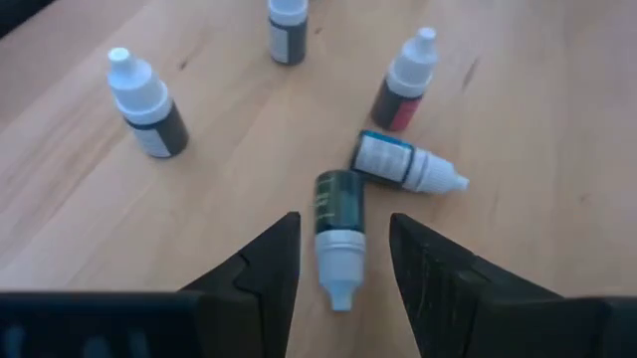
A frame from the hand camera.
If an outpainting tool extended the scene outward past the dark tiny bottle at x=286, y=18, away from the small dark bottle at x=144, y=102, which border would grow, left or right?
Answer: Right
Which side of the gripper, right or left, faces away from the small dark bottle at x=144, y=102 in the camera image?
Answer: Right
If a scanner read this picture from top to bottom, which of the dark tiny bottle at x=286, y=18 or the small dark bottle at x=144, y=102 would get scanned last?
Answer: The small dark bottle
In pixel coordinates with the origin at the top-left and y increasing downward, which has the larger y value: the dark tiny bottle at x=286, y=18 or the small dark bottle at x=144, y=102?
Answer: The small dark bottle
